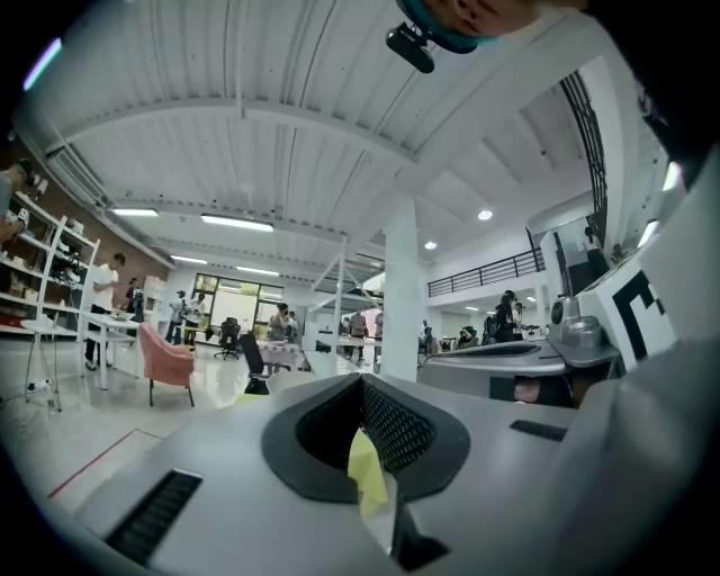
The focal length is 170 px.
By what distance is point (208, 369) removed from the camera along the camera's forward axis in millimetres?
2884

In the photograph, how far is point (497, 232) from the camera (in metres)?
5.31

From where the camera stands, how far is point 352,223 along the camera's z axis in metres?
2.79

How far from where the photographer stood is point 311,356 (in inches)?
104.04

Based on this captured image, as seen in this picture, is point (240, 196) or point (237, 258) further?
point (237, 258)

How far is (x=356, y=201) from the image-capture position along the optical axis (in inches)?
89.88

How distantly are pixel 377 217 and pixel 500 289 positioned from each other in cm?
570.4

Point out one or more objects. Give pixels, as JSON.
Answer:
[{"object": "green cloth", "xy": [366, 474]}]

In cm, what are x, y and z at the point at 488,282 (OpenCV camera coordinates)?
(485.1, -27.1, 545.2)

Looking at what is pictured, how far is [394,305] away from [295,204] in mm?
2140

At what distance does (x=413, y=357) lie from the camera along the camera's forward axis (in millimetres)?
1353

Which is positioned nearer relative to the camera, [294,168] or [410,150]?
[410,150]

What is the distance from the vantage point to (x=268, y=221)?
264.6cm

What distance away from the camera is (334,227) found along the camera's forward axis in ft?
9.71

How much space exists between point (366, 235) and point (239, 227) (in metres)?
2.62

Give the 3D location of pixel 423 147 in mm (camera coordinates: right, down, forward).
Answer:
(636, -1400, 1324)

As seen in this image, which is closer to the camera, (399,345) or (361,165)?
(399,345)

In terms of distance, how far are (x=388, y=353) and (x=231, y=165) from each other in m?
2.81
